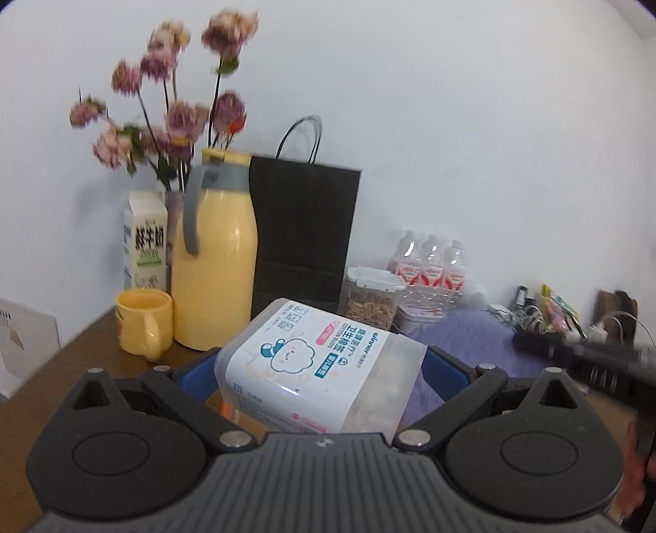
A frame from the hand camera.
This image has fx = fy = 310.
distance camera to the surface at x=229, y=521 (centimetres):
3.5
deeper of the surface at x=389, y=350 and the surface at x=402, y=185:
surface at x=402, y=185
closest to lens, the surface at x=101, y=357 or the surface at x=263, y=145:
surface at x=101, y=357
